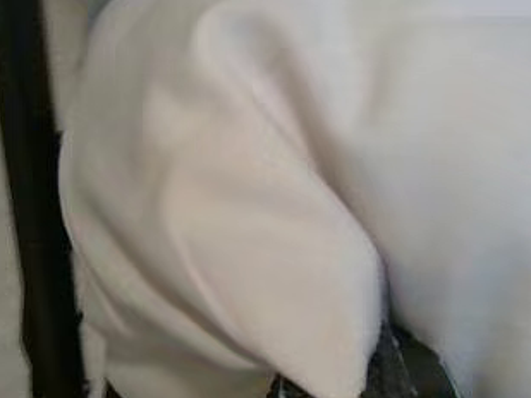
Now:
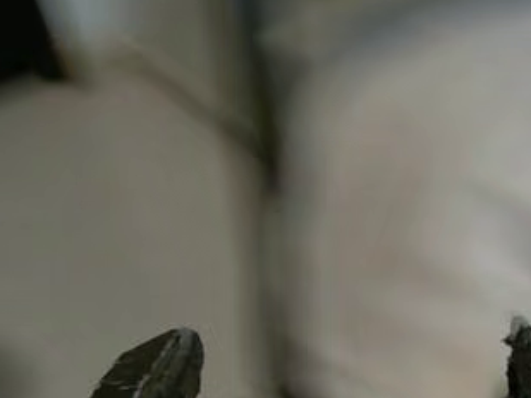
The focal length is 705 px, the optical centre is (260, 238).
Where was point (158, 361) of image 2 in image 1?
on the gripper
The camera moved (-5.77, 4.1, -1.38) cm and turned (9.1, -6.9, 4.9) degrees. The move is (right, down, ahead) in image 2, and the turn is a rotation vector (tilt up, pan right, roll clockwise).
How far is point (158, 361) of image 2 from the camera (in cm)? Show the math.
Match in image 1: it moves with the camera, so can't triangulate
Depth by eye ≈ 9.7 cm
